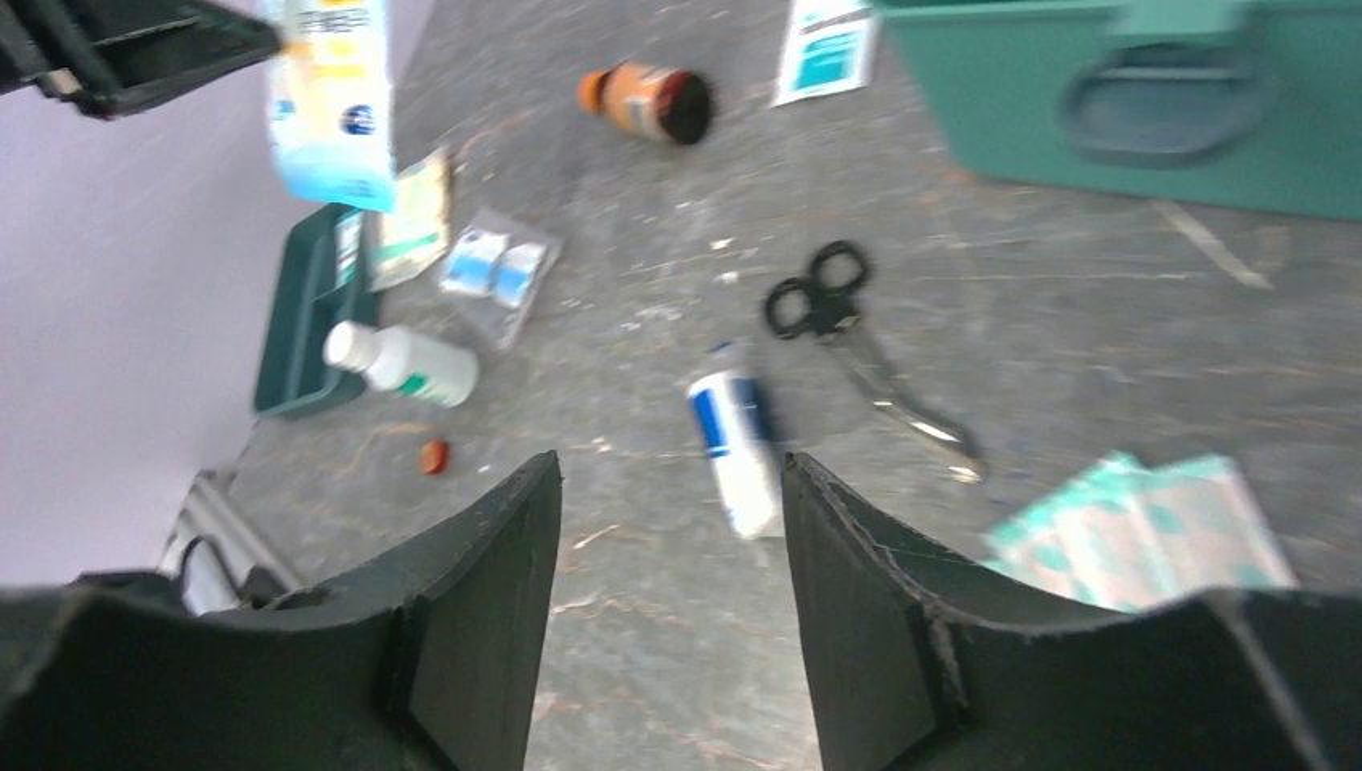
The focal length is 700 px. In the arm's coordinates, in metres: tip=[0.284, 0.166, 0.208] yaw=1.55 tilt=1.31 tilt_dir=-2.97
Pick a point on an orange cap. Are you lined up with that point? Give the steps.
Orange cap: pixel (588, 89)
Going straight down, the gripper lands at: (929, 558)
Offset right in the picture ≈ -0.181 m
Offset up in the picture ≈ 0.325 m
Picture right, in the arm's axes = (cos(yaw), sin(yaw)) = (cos(1.55), sin(1.55)) = (0.021, 1.000)
Picture up, in the arm's axes = (-sin(yaw), cos(yaw)) = (-1.000, 0.021)
Move = offset right × picture right + offset up × picture up = -0.181 × (0.021, 1.000) + 0.325 × (-1.000, 0.021) = (-0.329, -0.174) m
Goal = tip + move = (0.284, 0.166) + (-0.329, -0.174) = (-0.045, -0.008) m
Length of the move = √((-0.329)² + (-0.174)²) = 0.372 m
Lined up (within 0.02 m)? 0.372 ≥ 0.02, so no
